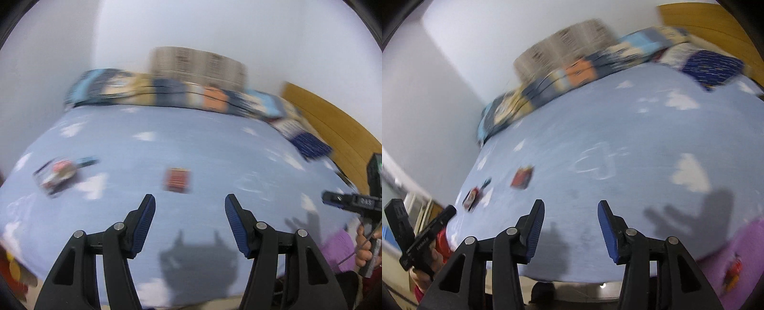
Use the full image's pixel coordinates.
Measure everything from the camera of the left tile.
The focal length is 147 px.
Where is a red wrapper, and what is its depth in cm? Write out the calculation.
Pixel: (177, 180)
Opposite edges: (164, 178), (189, 182)
Span in the image = sqrt((189 - 164)^2 + (182 - 178)^2) = 25 px
Real span ≈ 6.3 cm
Depth = focal length * real span / span in the image = 147 * 6.3 / 25 = 37.0 cm
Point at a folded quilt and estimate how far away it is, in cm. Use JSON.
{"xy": [167, 93], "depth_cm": 83.4}
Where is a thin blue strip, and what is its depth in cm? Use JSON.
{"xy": [87, 162], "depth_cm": 37.2}
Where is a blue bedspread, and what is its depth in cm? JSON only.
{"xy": [191, 148], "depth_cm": 54.6}
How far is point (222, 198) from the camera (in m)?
0.379
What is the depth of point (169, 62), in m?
0.886
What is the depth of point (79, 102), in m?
0.700
